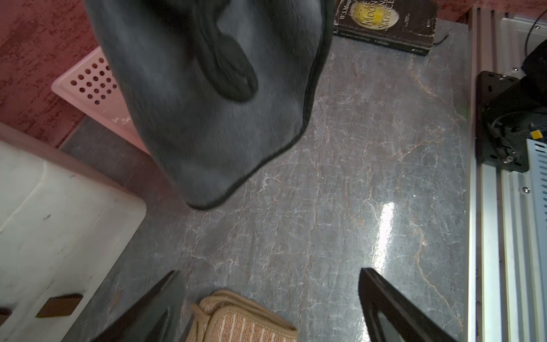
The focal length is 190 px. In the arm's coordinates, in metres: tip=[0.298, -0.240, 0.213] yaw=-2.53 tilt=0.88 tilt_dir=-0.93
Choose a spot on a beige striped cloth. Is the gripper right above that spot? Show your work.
Beige striped cloth: at (230, 318)
Going straight down, the gripper lands at: (278, 265)
Offset right in the picture: about -0.061 m
Offset up in the picture: about -0.057 m
Picture right, in the arm's axes = (cos(yaw), sin(yaw)) = (cos(-2.53), sin(-2.53)) = (-0.819, -0.574)
Picture up, in the arm's axes = (-sin(yaw), cos(yaw)) = (0.574, -0.819)
Move = offset right * picture right + offset up * picture up = -0.061 * (-0.819, -0.574) + (-0.057) * (0.574, -0.819) = (0.017, 0.082) m
New position = tip + move = (0.298, -0.240) + (0.017, 0.082) = (0.315, -0.158) m
Distance to move = sqrt(0.017^2 + 0.082^2) = 0.084 m
Lined up (within 0.02 m)? 0.084 >= 0.02, so no
